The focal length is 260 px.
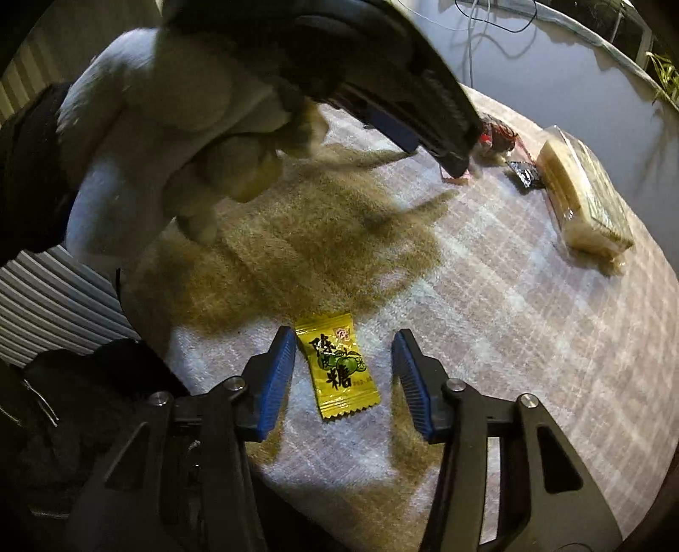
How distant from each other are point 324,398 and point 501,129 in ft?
0.735

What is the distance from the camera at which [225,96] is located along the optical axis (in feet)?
0.212

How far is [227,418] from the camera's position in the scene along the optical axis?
0.062 m

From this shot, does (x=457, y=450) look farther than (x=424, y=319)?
No

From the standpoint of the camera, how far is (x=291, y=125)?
9.6cm

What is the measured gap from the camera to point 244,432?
0.205 ft

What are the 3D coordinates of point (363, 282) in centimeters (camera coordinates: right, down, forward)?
(1.2, 0.8, 13.8)

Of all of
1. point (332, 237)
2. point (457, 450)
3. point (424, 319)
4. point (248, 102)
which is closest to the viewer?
point (457, 450)

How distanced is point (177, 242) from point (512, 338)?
0.219 meters

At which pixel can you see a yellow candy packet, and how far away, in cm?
(337, 364), 11.2 cm

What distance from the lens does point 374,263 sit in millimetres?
143

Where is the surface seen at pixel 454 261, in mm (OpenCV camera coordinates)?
(65, -4, 142)

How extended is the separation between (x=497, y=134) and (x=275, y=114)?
171mm

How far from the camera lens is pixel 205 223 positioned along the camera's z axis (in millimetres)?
102

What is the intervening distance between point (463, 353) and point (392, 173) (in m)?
0.129

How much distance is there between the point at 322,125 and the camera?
0.107m

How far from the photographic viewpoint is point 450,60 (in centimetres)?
52.3

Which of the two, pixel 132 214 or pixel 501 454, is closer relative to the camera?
pixel 501 454
